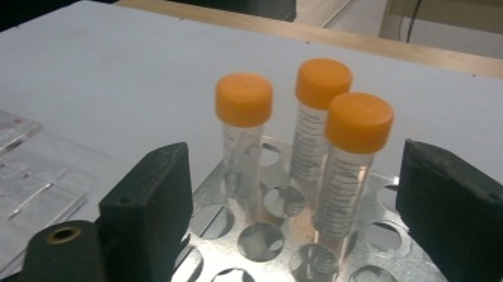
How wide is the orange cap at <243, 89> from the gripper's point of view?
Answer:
approx. 2 cm
